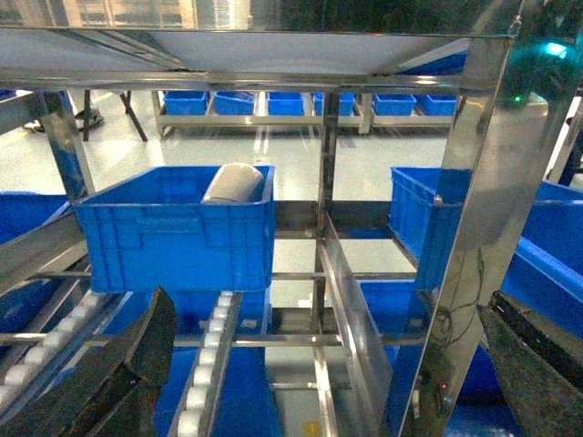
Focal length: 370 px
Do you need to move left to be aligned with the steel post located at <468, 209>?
No

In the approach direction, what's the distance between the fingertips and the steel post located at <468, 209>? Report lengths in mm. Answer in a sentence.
Along where the gripper points, the separation between its tips and the steel post located at <468, 209> is 100 mm.

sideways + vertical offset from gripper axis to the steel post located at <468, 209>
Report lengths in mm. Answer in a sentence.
To line the gripper up with the steel post located at <468, 209> in its own frame, it should move 82 mm right and 23 mm down.

